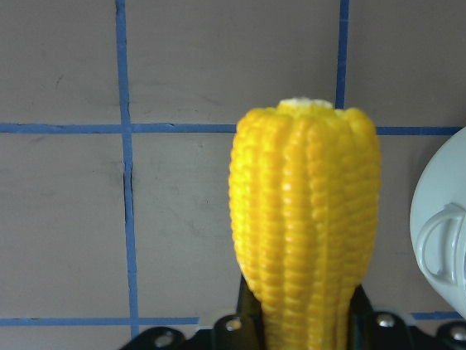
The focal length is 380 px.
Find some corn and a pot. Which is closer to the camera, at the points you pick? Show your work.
Corn: at (305, 216), depth ≈ 11.5 cm
Pot: at (447, 216), depth ≈ 33.5 cm
Depths: 11.5 < 33.5
Closer: corn
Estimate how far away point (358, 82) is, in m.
0.43
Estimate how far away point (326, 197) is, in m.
0.12
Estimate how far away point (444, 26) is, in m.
0.43
